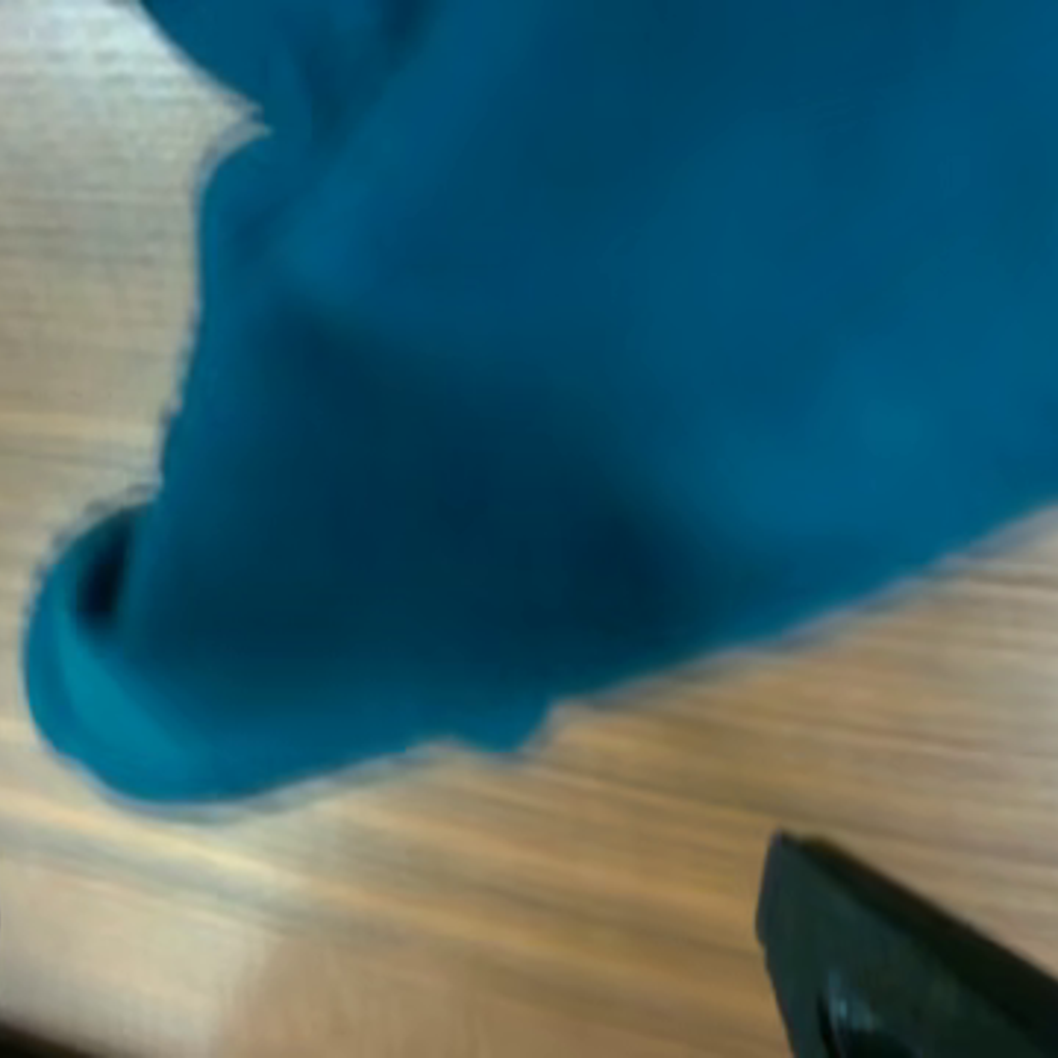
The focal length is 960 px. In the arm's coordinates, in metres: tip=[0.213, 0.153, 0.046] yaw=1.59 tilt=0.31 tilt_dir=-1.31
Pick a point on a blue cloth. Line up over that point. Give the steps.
Blue cloth: pixel (715, 289)
Going straight down, the gripper lands at: (450, 739)
Error right in the picture ≈ 0.022 m
Error up in the picture ≈ 0.050 m
Picture right, in the arm's axes = (cos(yaw), sin(yaw)) = (cos(1.59), sin(1.59)) = (-0.019, 1.000)
Picture up, in the arm's axes = (-sin(yaw), cos(yaw)) = (-1.000, -0.019)
Move = error right × picture right + error up × picture up = 0.022 × (-0.019, 1.000) + 0.050 × (-1.000, -0.019) = (-0.050, 0.021) m
New position = tip + move = (0.213, 0.153) + (-0.050, 0.021) = (0.163, 0.174) m
Length of the move = √((-0.050)² + 0.021²) = 0.054 m
Lined up before moving (within 0.02 m)? 0.054 ≥ 0.02, so no
